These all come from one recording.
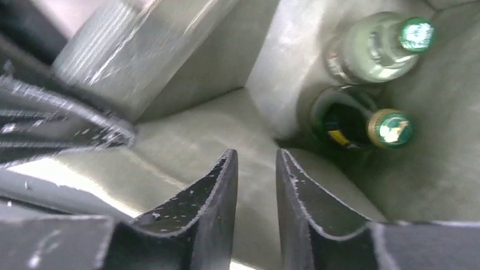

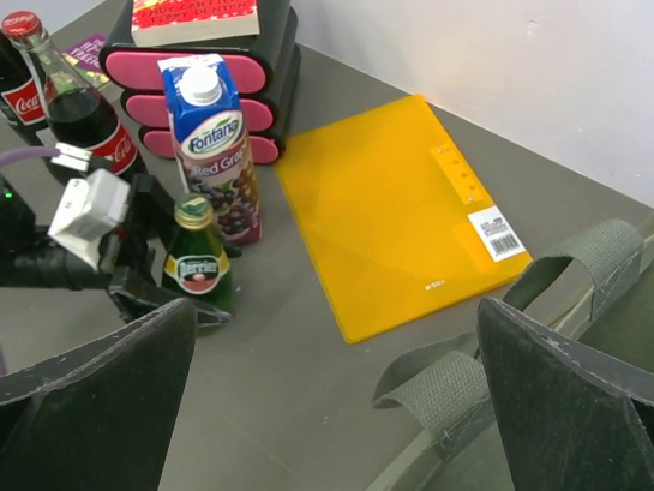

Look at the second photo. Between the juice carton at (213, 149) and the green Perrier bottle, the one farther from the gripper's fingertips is the juice carton.
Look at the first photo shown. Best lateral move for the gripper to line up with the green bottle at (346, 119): right.
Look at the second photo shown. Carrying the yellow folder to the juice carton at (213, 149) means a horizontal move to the left in the frame.
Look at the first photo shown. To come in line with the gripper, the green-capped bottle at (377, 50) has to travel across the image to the left.
